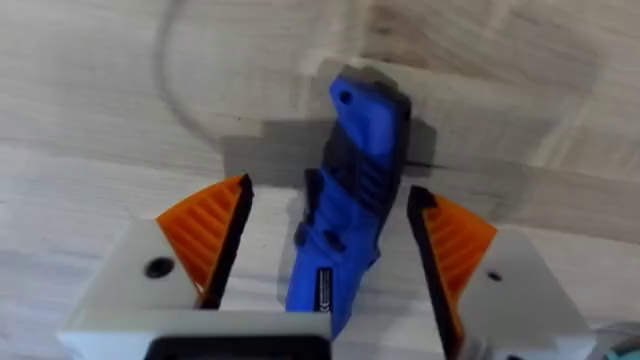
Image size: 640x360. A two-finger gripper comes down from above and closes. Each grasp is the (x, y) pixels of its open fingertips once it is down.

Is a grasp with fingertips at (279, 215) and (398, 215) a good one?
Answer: Yes

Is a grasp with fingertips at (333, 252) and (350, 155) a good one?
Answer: No

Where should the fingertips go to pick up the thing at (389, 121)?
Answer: [[288, 195], [398, 213]]

